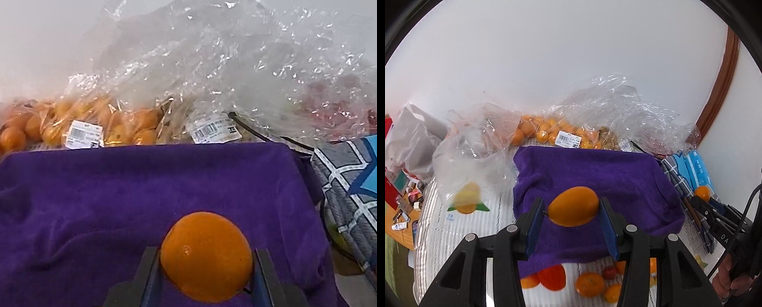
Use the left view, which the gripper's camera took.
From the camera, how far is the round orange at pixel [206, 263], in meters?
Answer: 0.102 metres
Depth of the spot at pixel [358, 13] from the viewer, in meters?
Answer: 0.365 metres
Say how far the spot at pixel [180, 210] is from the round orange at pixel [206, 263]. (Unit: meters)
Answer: 0.205 metres
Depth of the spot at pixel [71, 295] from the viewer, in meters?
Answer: 0.241 metres
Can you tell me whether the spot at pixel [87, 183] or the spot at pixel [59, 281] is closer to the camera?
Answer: the spot at pixel [59, 281]
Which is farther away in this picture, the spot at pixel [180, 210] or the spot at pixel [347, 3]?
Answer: the spot at pixel [347, 3]
